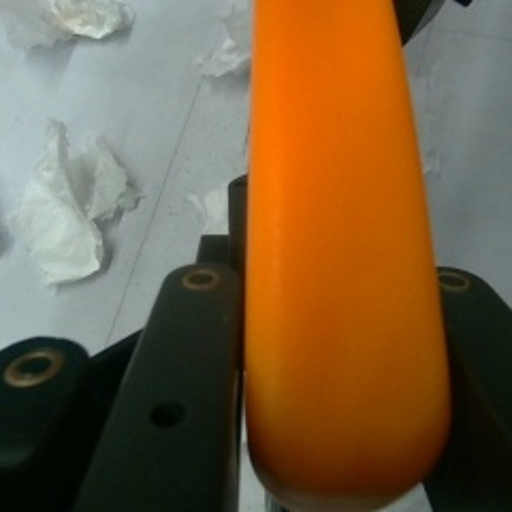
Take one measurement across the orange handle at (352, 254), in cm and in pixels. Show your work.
True size ~ 3.0 cm
Endpoints: (248, 254), (432, 254)
Apparent size = 432 - 248 = 184 px
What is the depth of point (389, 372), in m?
0.066
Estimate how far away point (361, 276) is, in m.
0.071
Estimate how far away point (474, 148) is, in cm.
18.1
